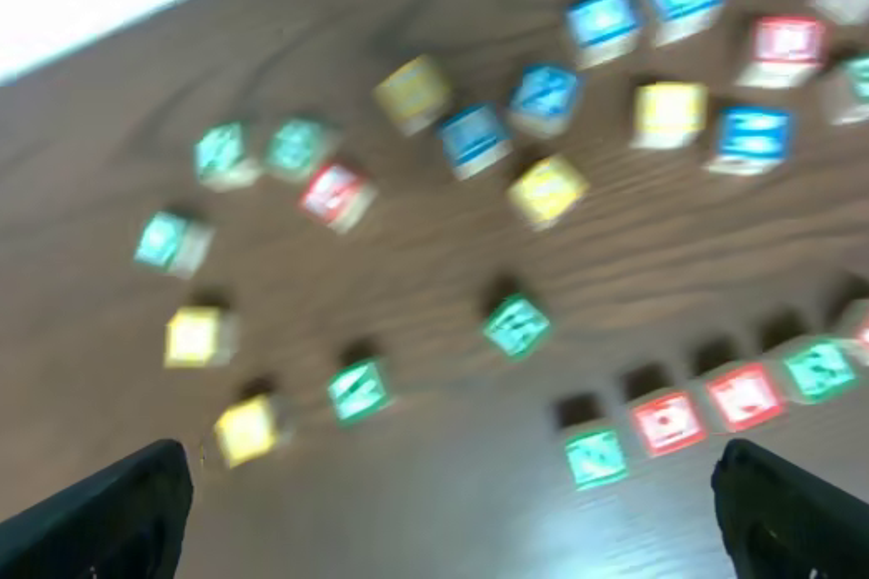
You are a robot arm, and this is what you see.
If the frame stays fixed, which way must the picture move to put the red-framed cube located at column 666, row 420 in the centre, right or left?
Left
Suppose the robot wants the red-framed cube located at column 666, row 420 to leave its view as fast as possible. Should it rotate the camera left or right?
Left
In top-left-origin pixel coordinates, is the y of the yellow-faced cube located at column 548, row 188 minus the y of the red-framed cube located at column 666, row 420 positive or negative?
Negative
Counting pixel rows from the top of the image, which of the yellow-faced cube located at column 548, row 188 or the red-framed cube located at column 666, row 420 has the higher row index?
The red-framed cube
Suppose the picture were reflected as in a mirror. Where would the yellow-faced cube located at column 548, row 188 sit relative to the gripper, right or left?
Left
